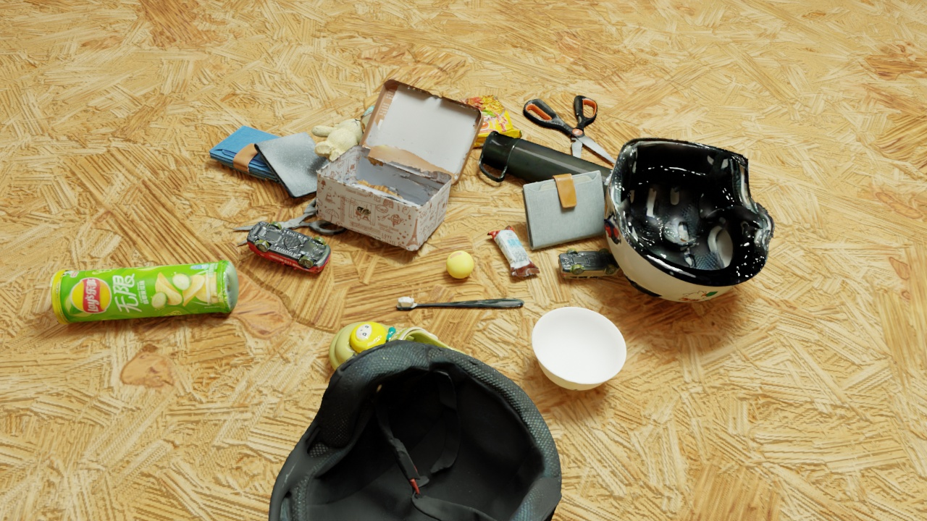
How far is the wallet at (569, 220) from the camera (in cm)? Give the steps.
Opposite edges: (525, 217), (604, 202)
Physical span: about 12.3 cm
Span in the image = sqrt((604 - 525)^2 + (217 - 202)^2) = 80 px
Focal length: about 660 px
Distance from the camera = focal length * physical span / span in the image = 660 * 12.3 / 80 = 101.5 cm
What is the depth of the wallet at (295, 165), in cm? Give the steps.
Opposite edges: (277, 137), (316, 191)
Physical span: about 10.8 cm
Span in the image = sqrt((316 - 277)^2 + (191 - 137)^2) = 67 px
Distance from the camera = focal length * physical span / span in the image = 660 * 10.8 / 67 = 106.4 cm
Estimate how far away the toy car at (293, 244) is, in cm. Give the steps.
Opposite edges: (248, 234), (329, 260)
Physical span: about 12.3 cm
Span in the image = sqrt((329 - 248)^2 + (260 - 234)^2) = 85 px
Distance from the camera = focal length * physical span / span in the image = 660 * 12.3 / 85 = 95.5 cm
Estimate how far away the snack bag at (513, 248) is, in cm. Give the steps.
Opposite edges: (500, 229), (527, 277)
Physical span: about 8.2 cm
Span in the image = sqrt((527 - 500)^2 + (277 - 229)^2) = 55 px
Distance from the camera = focal length * physical span / span in the image = 660 * 8.2 / 55 = 98.4 cm
